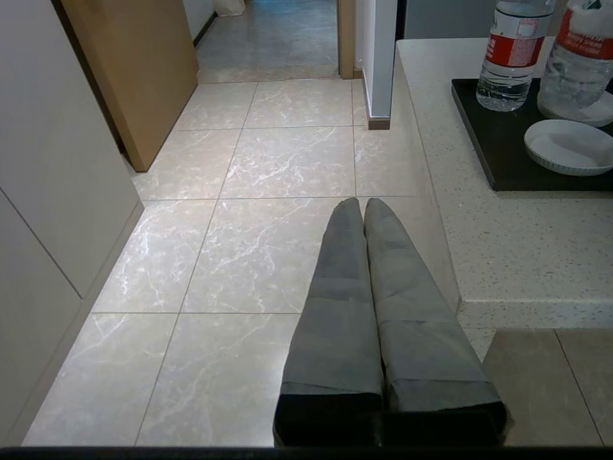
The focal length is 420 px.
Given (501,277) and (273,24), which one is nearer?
(501,277)

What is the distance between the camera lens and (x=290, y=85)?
2.82 metres

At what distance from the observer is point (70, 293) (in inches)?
52.81

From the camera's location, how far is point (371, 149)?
2.14m

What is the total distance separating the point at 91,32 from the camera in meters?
1.65

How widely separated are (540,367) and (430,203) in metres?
0.96

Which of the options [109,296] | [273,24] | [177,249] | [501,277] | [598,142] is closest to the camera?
[501,277]

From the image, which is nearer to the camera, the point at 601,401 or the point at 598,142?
the point at 598,142

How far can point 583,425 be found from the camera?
40.51 inches

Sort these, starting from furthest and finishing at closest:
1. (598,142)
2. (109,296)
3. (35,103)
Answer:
(109,296)
(35,103)
(598,142)

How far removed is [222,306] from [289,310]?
23.1cm

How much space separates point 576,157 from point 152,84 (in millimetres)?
2168

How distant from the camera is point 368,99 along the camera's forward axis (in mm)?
2416

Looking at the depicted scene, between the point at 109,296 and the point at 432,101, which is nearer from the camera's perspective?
the point at 432,101

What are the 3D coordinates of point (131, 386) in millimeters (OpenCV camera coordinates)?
(-507, 454, 1226)

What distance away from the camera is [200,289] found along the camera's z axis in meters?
1.50

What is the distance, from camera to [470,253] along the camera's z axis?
37.6 cm

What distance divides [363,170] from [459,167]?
5.087 feet

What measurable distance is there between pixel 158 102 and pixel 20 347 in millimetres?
1512

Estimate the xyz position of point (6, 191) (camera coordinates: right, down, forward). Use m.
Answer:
(-0.767, -0.097, 1.098)

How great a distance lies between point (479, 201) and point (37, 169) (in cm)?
123.6

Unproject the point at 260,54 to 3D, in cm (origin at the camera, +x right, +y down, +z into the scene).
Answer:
(-35.5, -137.2, 329.3)

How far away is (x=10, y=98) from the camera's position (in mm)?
1123
